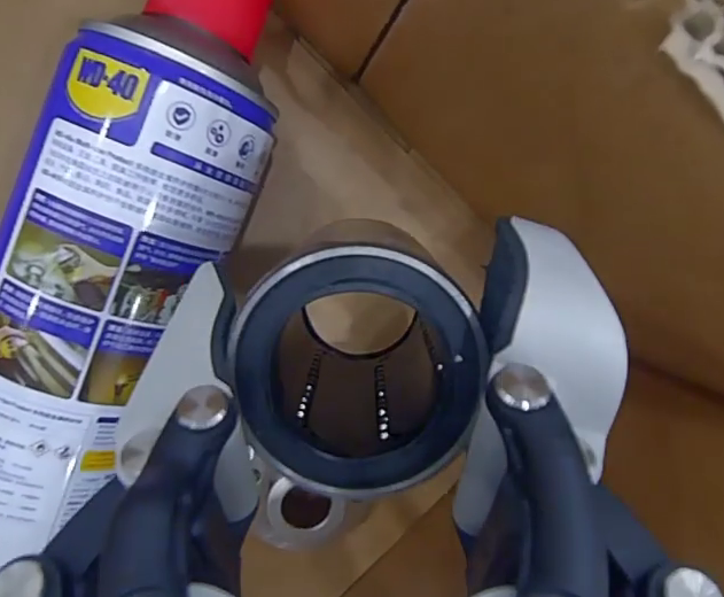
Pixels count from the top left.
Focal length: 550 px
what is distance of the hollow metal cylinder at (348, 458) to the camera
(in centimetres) 10.8 centimetres
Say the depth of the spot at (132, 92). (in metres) 0.139 metres
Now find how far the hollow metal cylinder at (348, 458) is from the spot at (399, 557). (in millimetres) 150 millimetres
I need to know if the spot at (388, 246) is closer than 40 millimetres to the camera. nope
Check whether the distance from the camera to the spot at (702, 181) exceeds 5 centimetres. yep
